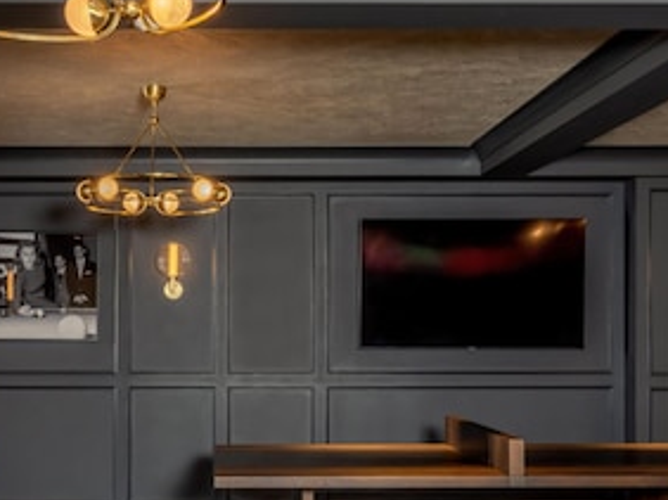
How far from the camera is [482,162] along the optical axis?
6729 mm

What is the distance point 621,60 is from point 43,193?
400 centimetres

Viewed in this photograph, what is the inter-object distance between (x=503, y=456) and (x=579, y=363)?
2.76 metres

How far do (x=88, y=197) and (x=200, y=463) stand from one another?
2.36 m

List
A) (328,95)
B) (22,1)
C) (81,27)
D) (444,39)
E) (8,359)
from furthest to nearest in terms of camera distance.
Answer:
(8,359)
(328,95)
(444,39)
(22,1)
(81,27)

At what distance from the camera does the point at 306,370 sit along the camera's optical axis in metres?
6.91

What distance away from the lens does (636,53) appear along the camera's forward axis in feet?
14.0

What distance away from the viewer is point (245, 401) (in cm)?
686

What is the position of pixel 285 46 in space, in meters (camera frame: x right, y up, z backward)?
(-0.21, 0.86, -4.32)

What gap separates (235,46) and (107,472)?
3.59m

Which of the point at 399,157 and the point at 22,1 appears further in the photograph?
the point at 399,157

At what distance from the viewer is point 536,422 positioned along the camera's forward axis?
7.10m

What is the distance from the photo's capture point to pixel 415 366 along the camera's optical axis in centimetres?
701

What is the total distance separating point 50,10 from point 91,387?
3.90 meters

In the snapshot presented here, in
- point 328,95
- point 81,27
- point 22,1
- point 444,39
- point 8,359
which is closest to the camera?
point 81,27

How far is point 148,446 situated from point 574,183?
3470 millimetres

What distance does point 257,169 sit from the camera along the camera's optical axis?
6657mm

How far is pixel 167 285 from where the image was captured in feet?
21.1

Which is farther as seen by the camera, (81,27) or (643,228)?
(643,228)

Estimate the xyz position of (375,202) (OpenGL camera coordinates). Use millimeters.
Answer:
(274, 320, -7040)

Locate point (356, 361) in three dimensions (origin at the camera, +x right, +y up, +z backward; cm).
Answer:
(15, -78, -697)

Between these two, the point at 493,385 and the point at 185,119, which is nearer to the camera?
the point at 185,119

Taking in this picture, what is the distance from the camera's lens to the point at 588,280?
23.7ft
